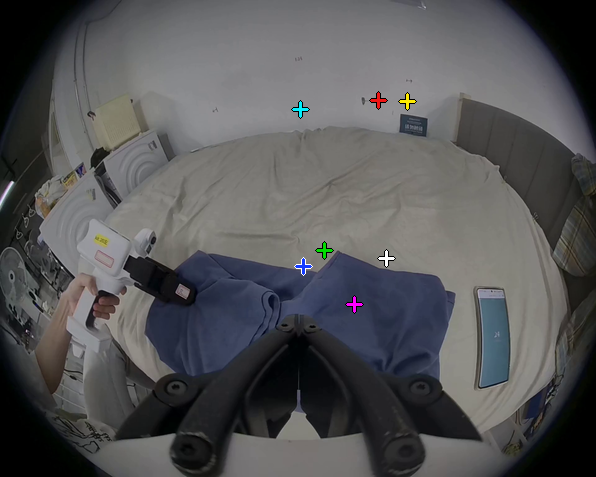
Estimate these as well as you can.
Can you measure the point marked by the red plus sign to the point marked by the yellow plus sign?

17.9 cm.

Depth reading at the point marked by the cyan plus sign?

87.4 cm.

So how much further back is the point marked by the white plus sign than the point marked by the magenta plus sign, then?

5.9 cm.

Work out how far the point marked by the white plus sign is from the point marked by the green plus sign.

10.3 cm.

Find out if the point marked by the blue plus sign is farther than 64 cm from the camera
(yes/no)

No.

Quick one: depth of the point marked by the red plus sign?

72.4 cm.

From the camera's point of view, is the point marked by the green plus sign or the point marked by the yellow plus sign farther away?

The point marked by the yellow plus sign.

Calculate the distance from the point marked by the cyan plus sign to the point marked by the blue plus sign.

101.6 cm.

